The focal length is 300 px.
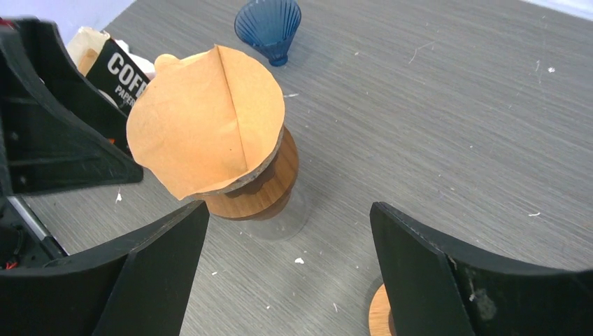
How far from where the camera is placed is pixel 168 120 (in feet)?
0.707

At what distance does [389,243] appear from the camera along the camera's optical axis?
0.123 meters

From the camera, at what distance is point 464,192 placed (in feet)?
1.183

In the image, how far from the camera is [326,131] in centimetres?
42.2

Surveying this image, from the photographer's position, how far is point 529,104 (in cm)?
38.9

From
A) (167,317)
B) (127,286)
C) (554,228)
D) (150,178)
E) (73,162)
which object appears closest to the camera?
(127,286)

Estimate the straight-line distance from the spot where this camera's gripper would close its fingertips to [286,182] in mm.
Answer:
98

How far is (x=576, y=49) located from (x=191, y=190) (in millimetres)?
532

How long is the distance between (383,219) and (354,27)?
44.2cm

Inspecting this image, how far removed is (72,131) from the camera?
0.662ft

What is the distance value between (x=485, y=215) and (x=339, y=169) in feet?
0.583

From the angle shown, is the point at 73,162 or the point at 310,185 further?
the point at 310,185

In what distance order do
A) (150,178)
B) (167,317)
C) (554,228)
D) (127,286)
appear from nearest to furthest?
(127,286)
(167,317)
(554,228)
(150,178)

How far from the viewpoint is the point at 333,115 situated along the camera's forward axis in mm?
430

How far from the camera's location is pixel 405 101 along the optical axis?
0.420m

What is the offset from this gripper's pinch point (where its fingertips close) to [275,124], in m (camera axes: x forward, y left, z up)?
(0.045, 0.008, 0.048)

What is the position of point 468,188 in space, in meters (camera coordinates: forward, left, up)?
(0.361, -0.211, -0.020)

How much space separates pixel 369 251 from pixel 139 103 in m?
0.281

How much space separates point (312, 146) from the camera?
41.7cm

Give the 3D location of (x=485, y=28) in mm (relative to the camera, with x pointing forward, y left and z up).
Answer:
(447, -288, 214)

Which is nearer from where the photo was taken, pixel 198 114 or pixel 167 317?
pixel 167 317

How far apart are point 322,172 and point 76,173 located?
269mm

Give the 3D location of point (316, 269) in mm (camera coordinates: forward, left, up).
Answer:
(354, -28, -115)

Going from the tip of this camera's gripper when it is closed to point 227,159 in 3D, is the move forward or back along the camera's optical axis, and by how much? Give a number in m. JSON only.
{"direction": "forward", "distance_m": 0.105}

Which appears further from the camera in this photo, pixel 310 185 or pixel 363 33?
pixel 363 33

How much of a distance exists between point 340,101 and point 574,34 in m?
0.335

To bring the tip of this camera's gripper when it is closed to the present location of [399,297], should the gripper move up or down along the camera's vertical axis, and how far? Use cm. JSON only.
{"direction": "down", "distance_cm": 2.8}
